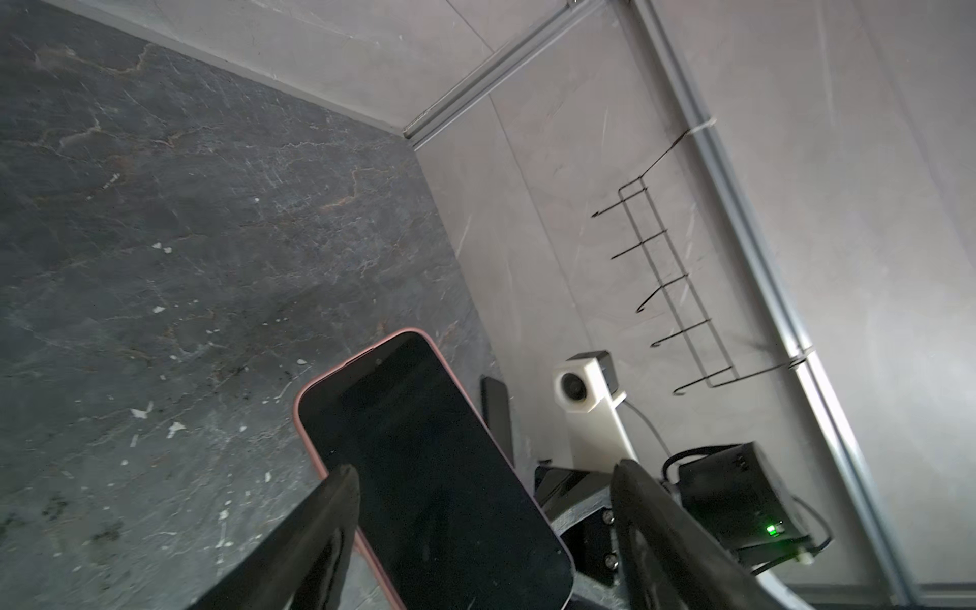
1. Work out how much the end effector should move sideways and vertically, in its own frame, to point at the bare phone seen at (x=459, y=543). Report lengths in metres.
0.012m to the left, 0.085m down
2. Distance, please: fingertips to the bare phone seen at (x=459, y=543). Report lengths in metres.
0.093m
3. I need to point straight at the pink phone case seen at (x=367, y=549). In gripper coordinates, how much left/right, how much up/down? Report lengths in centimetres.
5.1cm to the left, 7.4cm down
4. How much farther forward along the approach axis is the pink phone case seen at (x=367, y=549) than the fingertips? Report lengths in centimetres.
2.5cm
